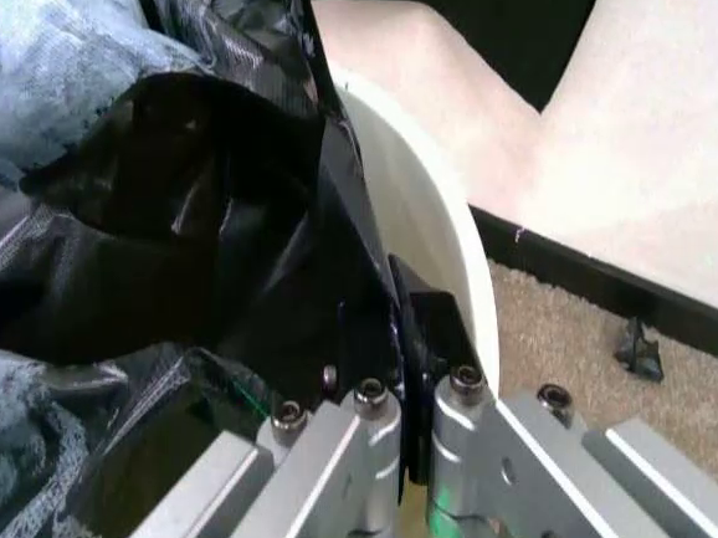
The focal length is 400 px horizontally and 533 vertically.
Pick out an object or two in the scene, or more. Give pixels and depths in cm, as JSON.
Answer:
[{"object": "white wall", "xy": [661, 128], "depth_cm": 35.4}]

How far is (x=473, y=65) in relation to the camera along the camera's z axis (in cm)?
38.6

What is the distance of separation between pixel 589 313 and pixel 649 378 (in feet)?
0.265

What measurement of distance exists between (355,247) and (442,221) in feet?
0.328

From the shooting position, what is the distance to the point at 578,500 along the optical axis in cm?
6.1

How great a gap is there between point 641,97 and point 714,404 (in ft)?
0.967

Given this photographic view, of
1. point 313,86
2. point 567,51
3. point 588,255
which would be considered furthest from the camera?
point 588,255

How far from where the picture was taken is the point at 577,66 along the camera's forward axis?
35.0cm

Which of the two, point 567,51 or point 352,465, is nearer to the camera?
point 352,465

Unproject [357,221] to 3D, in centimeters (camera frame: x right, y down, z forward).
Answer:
(-0.1, -1.1, 12.1)

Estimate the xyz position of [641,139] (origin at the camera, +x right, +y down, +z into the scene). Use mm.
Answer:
(252, -87, 366)

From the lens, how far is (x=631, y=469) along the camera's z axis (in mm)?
72

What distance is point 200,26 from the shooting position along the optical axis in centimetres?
14.2

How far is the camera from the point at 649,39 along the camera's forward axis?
0.318m

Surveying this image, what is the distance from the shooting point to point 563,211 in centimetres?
44.7

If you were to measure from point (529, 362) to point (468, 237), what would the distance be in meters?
0.320

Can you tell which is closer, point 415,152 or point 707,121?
point 415,152

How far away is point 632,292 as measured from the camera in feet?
1.552
